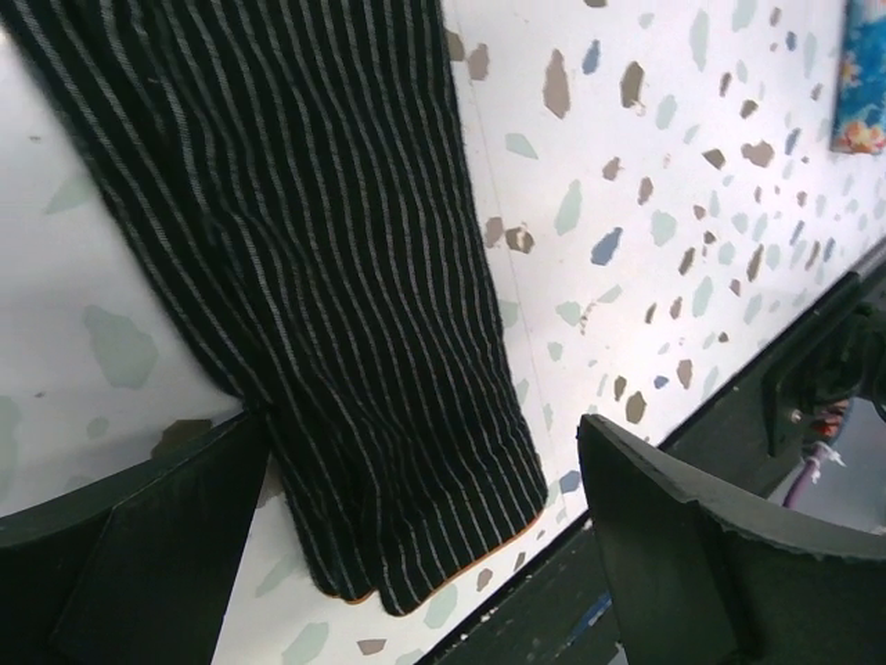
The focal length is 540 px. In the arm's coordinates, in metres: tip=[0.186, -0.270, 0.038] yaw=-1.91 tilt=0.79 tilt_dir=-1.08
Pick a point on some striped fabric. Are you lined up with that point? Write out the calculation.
Striped fabric: pixel (269, 144)
Spot straight below the gripper: (397, 408)
Gap right in the image ≈ -0.030 m
Gap up in the image ≈ 0.072 m
Image right, in the arm's axes = (cos(yaw), sin(yaw)) = (cos(-1.91), sin(-1.91)) = (-0.333, -0.943)
Image up, in the arm's axes = (-sin(yaw), cos(yaw)) = (0.943, -0.333)
Move = gap right × image right + gap up × image up = -0.030 × (-0.333, -0.943) + 0.072 × (0.943, -0.333) = (0.078, 0.004) m
Goal = tip + move = (0.186, -0.270) + (0.078, 0.004) = (0.264, -0.266) m
Length of the move = √(0.078² + 0.004²) = 0.078 m
Lined up (within 0.02 m)? 0.078 ≥ 0.02, so no
